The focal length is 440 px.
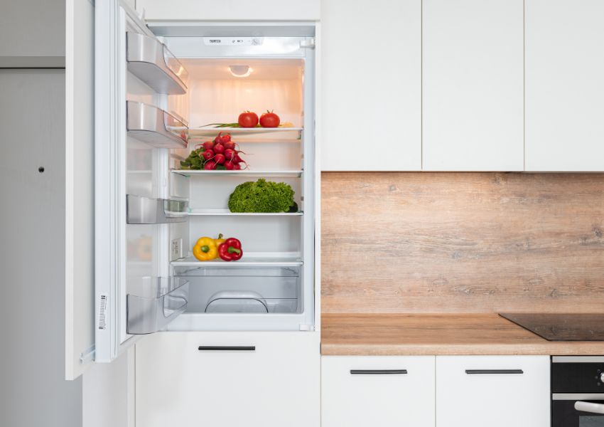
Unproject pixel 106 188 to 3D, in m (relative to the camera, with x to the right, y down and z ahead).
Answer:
(-0.53, -0.07, 1.20)

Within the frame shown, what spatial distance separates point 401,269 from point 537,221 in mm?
720

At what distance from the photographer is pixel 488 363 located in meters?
1.63

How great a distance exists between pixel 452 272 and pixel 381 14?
1.25m

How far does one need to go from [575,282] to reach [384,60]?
1475 millimetres

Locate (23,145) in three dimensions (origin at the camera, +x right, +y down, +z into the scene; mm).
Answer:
(-1458, -355, 2316)

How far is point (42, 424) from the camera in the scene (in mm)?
2334

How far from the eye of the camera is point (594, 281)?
2.23 m

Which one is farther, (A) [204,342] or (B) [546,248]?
(B) [546,248]

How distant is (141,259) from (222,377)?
21.0 inches

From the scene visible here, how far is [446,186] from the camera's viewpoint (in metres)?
2.20

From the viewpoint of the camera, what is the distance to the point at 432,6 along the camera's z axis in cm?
184

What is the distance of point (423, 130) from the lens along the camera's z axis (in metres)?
1.85

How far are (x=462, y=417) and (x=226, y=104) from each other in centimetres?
161

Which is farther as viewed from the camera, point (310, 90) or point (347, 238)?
point (347, 238)

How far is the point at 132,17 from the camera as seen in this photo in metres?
1.36

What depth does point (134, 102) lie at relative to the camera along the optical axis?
1.29m

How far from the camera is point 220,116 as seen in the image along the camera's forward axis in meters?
2.04

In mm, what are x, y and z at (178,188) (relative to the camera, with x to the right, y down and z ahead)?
(-533, -109, 1916)

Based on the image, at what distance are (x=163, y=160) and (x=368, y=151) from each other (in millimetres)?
828

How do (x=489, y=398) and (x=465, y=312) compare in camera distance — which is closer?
(x=489, y=398)
